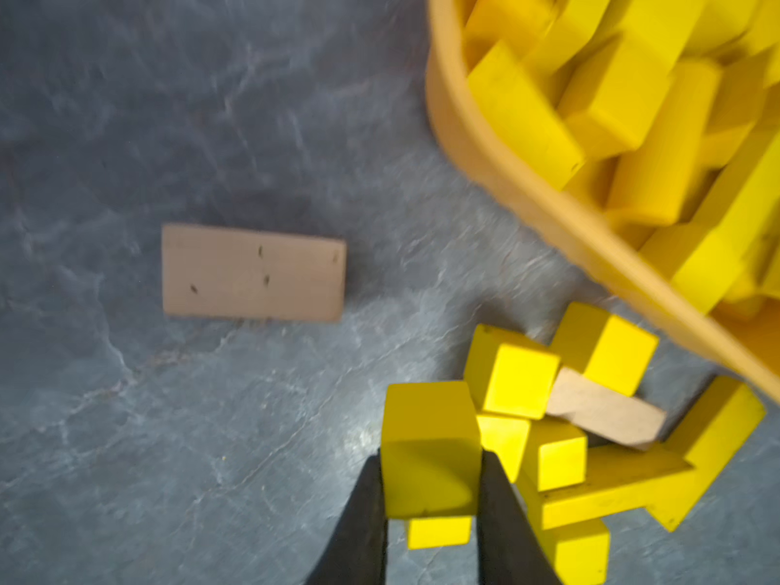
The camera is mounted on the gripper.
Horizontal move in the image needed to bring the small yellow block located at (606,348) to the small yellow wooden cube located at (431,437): left.
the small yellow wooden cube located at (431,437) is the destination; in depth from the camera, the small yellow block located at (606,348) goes closer
